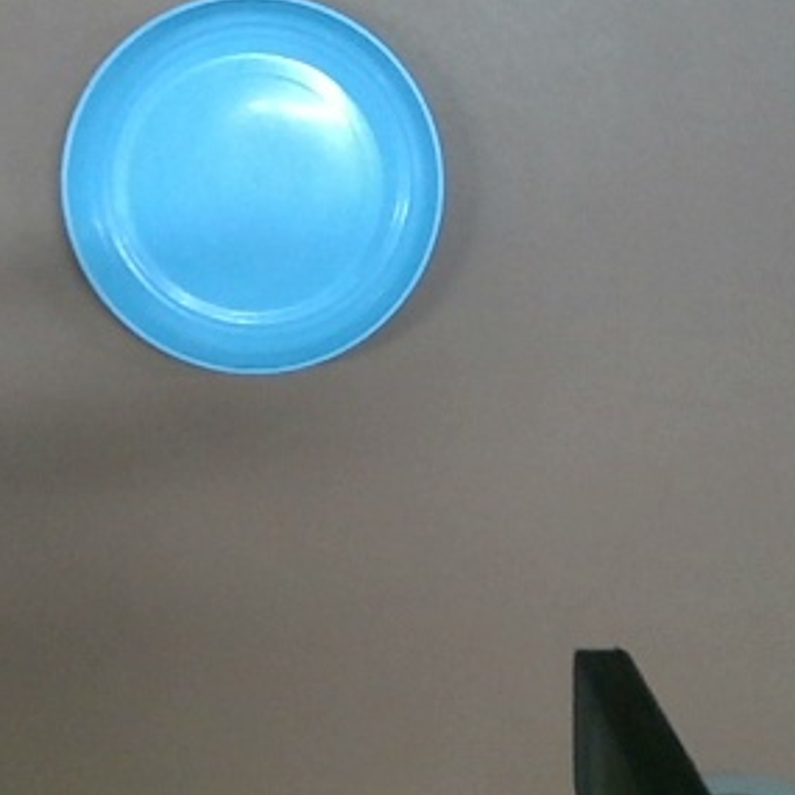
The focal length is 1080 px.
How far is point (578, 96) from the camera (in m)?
0.573
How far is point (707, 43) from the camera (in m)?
0.569
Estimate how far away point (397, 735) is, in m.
0.629
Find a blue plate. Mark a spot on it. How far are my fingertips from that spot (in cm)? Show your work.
Where the fingertips would meet: at (259, 668), depth ~ 16.4 cm
Blue plate: at (255, 185), depth ~ 57.7 cm
Ahead = object depth - fingertip depth = 57.7 - 16.4 = 41.3 cm
Right of the fingertips ~ -2.9 cm
Down from the fingertips ~ -10.8 cm
Total distance = sqrt(ahead**2 + right**2 + down**2) = sqrt(41.3**2 + (-2.9)**2 + (-10.8)**2) = 42.8 cm
